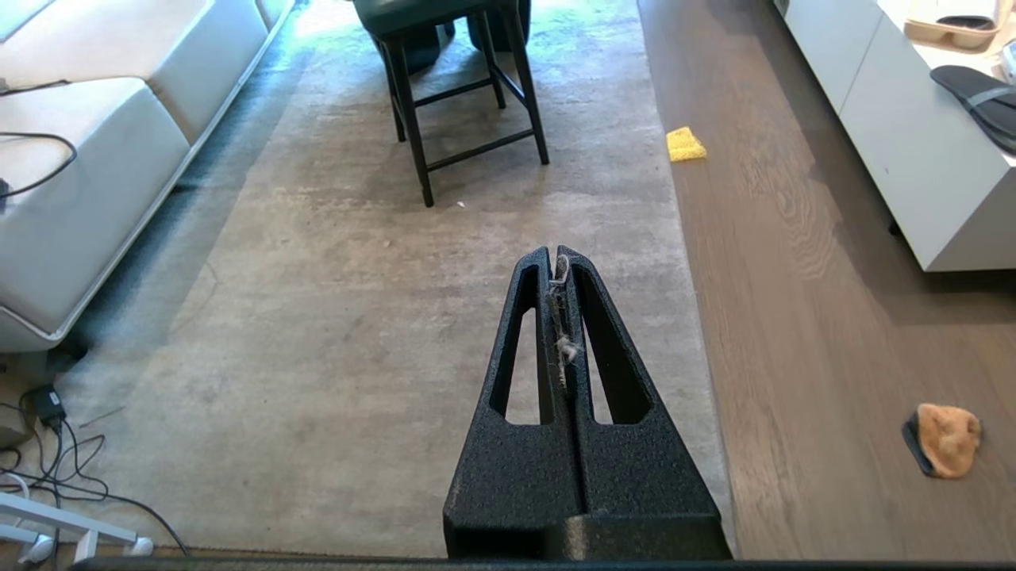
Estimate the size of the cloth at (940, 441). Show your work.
True size ≈ 14.0 cm
Endpoints: (936, 477), (945, 405)
Apparent size = √((945 - 936)² + (477 - 405)²) = 73 px
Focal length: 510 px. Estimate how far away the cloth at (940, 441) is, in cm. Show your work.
Distance = focal length · true size / apparent size = 510 · 14.0 / 73 = 97.8 cm
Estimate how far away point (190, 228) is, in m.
1.719
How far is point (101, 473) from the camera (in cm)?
121.4
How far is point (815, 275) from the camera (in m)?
1.293
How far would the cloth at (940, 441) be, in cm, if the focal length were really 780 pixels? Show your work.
Distance = focal length · true size / apparent size = 780 · 14.0 / 73 = 149.6 cm
